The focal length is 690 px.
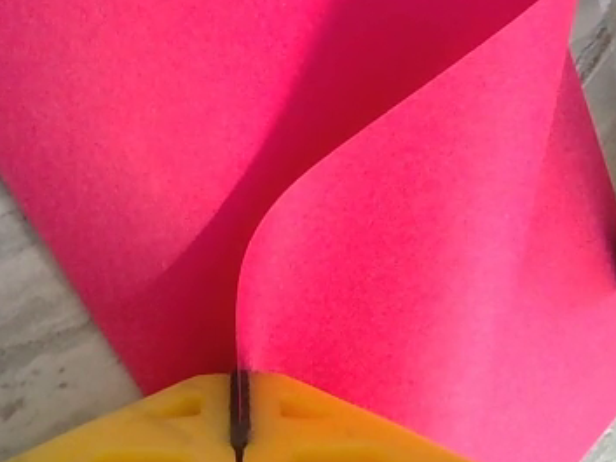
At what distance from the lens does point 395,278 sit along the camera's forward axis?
4.27 inches

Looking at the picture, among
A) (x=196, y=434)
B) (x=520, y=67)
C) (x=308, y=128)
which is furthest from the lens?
(x=520, y=67)

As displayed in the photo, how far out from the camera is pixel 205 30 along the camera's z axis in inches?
3.32

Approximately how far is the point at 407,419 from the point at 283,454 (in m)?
0.050

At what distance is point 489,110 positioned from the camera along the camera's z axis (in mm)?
115

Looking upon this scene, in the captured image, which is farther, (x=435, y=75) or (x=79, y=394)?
(x=435, y=75)

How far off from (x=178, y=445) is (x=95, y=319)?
22mm

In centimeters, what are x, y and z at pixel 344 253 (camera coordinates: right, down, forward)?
(0.5, 0.3, 10.3)

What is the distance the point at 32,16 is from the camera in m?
0.072

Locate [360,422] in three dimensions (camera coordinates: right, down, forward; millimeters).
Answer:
(5, 21, 78)

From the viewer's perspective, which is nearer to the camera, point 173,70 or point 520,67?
point 173,70

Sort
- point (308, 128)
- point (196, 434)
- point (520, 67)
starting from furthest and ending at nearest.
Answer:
point (520, 67), point (308, 128), point (196, 434)

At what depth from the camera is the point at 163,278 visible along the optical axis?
8.8cm

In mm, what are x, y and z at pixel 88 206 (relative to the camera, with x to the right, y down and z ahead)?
(-26, -3, 80)

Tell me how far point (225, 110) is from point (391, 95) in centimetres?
2.8

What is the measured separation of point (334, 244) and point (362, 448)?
3.5 centimetres

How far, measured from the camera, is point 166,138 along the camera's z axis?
3.30 inches

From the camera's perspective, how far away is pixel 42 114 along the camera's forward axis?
0.245ft

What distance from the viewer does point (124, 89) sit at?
0.080 meters

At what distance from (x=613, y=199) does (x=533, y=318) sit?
0.029 m

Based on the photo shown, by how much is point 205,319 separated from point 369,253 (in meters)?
0.027

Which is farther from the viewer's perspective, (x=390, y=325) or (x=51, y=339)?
(x=390, y=325)

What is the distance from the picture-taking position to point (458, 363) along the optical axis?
12.1cm
